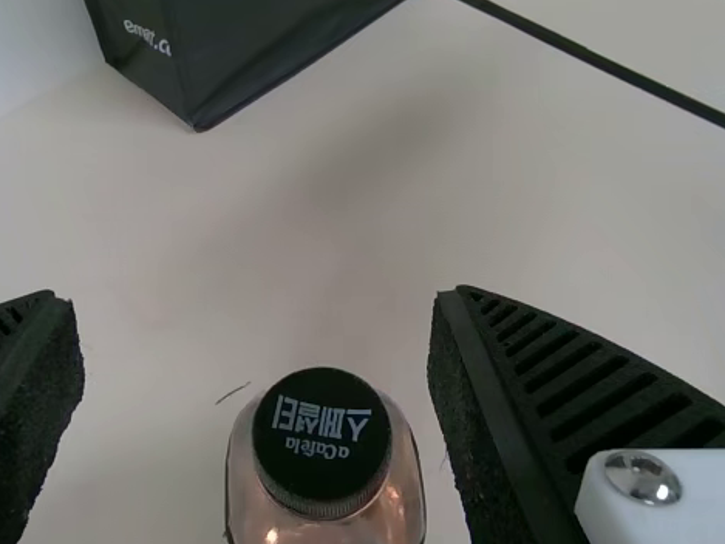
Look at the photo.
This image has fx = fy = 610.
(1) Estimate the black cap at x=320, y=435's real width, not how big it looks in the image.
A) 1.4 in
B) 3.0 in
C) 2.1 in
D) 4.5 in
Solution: A
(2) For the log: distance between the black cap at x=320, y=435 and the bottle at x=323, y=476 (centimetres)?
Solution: 1.1 cm
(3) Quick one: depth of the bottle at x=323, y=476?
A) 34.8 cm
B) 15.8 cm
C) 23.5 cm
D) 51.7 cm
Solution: B
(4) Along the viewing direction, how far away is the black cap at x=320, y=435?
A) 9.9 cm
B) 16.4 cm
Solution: B
